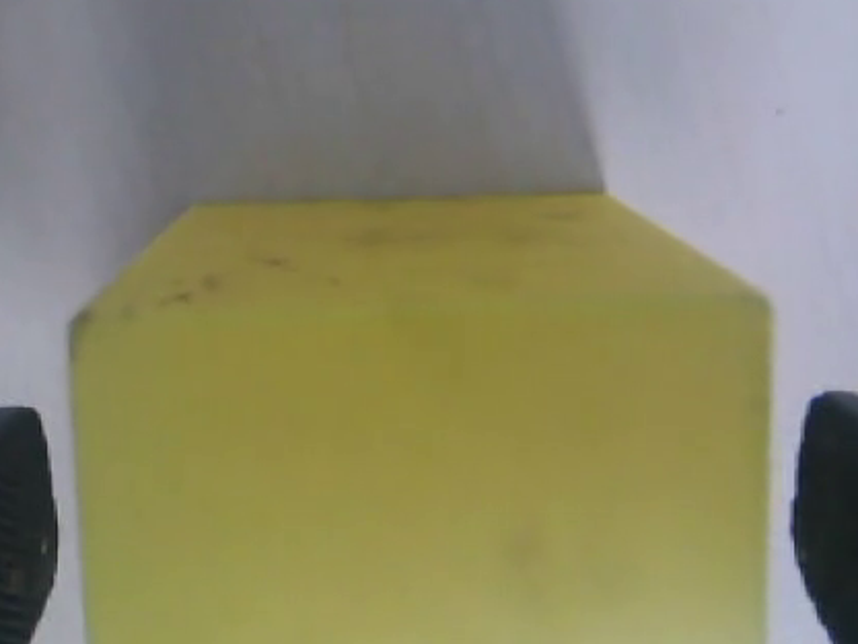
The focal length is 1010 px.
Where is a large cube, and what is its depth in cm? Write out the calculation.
Location: (422, 459)
Opposite edges: (79, 460), (764, 460)
Apparent size = 764 - 79 = 685 px
Real size: about 5.7 cm
Distance from the camera = focal length * real size / apparent size = 1010 * 5.7 / 685 = 8.4 cm
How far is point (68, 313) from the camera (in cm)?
14.4
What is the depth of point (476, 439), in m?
0.085
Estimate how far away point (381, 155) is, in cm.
14.3
